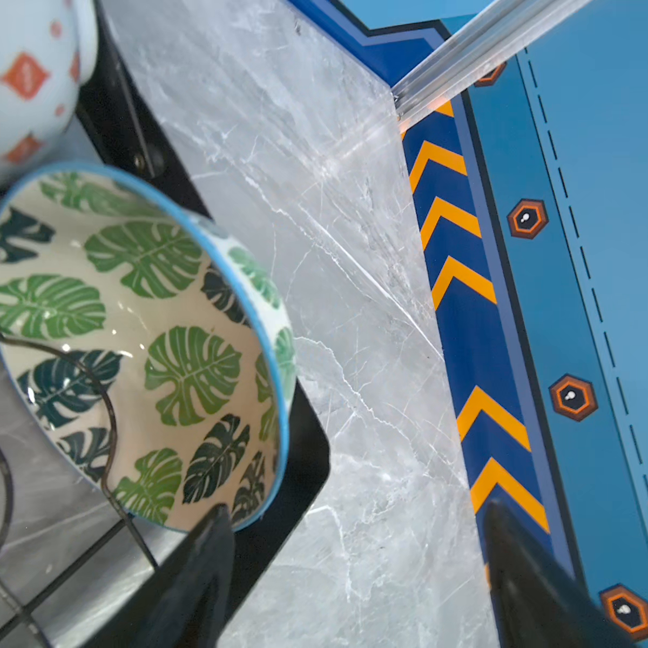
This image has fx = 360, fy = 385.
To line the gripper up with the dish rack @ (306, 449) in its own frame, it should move 2.8 cm left and 4.8 cm down.
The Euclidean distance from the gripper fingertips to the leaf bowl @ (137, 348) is 13.2 cm.
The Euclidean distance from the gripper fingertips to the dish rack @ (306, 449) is 9.1 cm.
